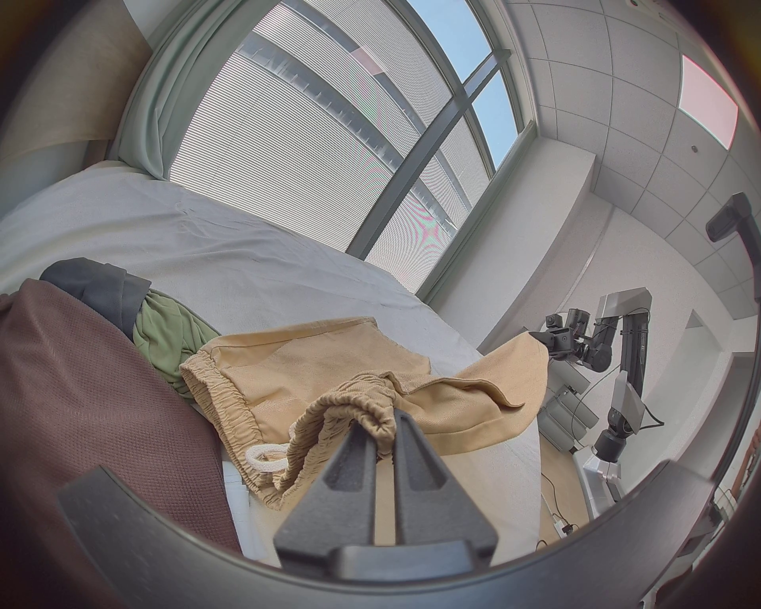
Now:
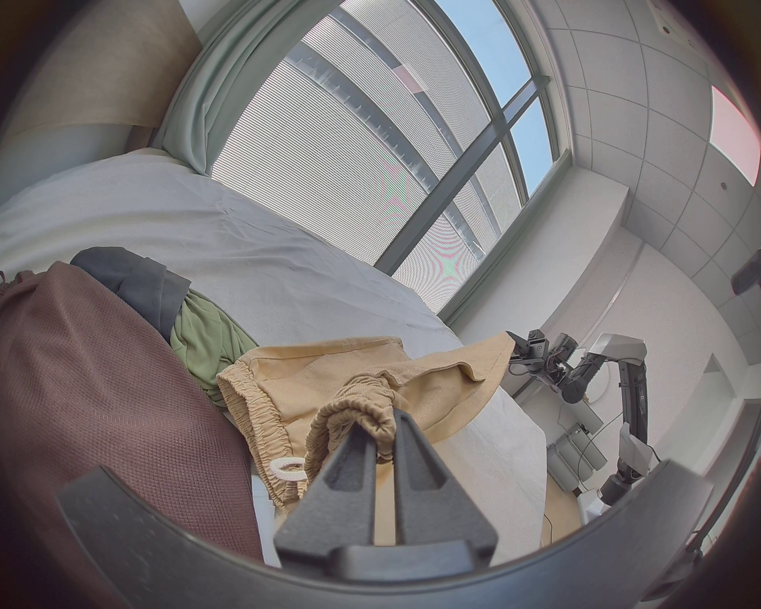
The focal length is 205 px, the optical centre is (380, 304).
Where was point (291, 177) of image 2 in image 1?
[251, 171]
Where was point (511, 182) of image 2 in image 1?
[477, 156]
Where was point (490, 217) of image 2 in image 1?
[459, 192]
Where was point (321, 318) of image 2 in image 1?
[289, 305]
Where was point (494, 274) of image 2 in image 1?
[467, 248]
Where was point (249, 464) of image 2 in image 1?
[219, 451]
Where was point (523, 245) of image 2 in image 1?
[494, 217]
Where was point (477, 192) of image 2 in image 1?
[444, 169]
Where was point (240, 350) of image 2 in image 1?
[201, 340]
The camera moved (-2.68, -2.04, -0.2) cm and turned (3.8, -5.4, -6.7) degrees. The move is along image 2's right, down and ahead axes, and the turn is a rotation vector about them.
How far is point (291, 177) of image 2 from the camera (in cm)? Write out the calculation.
In image 1: (251, 171)
Lens distortion: too large to triangulate
Depth ≈ 92.3 cm
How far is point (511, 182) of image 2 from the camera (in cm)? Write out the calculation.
In image 1: (477, 156)
Lens distortion: too large to triangulate
Depth ≈ 164.0 cm
